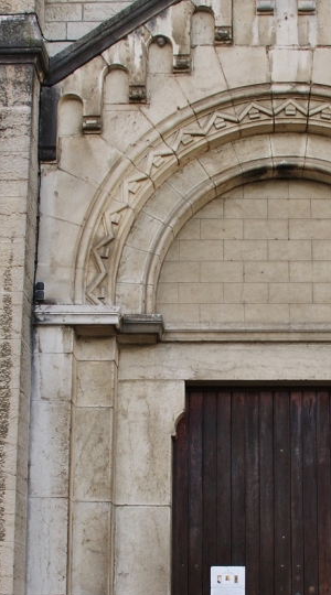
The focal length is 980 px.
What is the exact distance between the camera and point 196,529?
698cm

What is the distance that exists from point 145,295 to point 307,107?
1860 millimetres

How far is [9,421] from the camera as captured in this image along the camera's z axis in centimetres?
642

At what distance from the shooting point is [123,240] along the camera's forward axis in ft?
23.5

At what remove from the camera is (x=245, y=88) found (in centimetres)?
735

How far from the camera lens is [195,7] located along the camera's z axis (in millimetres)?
7520

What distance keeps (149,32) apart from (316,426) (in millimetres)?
3184

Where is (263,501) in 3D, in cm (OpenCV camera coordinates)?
(71, 149, 700)

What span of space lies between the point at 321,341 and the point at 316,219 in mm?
971

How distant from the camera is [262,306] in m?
7.24

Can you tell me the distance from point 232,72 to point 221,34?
291 mm

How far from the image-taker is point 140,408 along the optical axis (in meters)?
7.04

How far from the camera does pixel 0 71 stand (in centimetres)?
716

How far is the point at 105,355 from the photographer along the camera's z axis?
698 cm

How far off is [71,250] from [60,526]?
1.95 m

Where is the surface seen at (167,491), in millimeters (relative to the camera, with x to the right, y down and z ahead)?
(11, 1378, 6836)

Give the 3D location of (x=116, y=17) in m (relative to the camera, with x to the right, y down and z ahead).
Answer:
(-0.36, -2.08, 7.52)

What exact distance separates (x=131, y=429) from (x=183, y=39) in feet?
9.53
